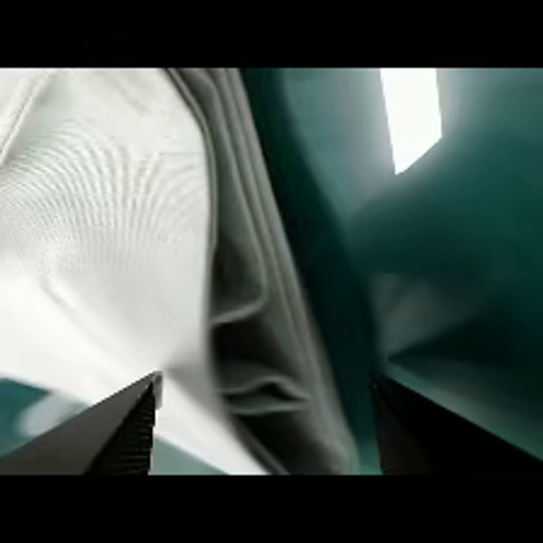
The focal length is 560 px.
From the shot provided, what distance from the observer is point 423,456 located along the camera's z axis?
0.410 feet

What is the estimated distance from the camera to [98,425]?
12.8 cm

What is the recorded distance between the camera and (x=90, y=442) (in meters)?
0.120

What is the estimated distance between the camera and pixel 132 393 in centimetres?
14.8

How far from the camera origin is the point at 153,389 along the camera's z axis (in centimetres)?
15.9

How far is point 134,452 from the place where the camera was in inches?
5.68
